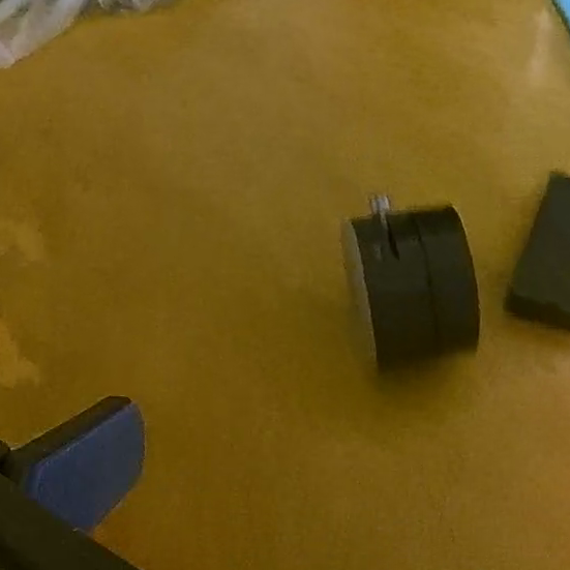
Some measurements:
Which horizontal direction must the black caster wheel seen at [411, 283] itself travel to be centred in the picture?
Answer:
Left.
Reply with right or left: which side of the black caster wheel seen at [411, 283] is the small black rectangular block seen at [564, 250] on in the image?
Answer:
Right.
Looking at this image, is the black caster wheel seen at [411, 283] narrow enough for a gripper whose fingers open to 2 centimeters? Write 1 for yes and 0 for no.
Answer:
0
